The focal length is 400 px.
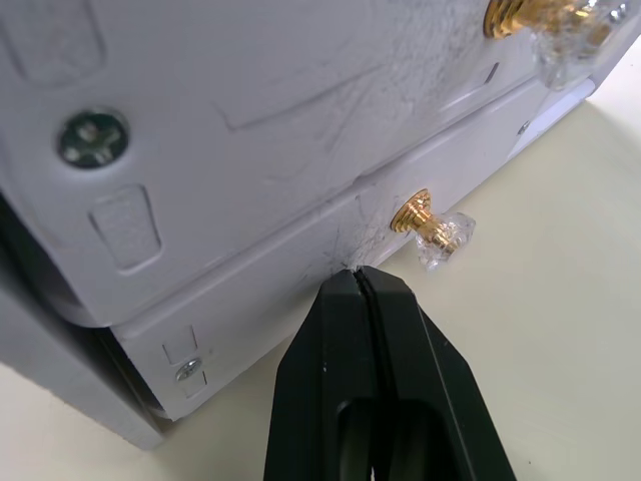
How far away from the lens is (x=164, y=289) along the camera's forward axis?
0.06 metres

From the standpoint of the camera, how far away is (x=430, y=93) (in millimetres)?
64

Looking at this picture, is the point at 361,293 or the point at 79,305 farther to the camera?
the point at 361,293

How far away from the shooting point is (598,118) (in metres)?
0.21

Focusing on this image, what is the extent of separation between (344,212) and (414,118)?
20 mm

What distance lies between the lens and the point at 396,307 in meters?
0.07

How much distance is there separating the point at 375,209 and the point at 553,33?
0.04 meters

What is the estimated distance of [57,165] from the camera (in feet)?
0.11

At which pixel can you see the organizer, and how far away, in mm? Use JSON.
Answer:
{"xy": [230, 151], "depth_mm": 46}

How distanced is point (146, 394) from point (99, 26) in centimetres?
6.7

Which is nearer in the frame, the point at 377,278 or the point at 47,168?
the point at 47,168

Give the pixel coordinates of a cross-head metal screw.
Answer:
[90, 136]

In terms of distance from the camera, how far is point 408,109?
0.207 feet

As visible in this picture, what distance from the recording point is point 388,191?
8.0cm

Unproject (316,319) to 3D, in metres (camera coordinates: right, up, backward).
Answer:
(-0.001, -0.015, -0.074)

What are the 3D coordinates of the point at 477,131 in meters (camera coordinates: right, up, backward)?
(0.038, 0.026, -0.095)

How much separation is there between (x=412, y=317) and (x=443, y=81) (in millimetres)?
40

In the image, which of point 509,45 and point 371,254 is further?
point 371,254

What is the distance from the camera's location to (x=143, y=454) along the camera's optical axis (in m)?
0.10
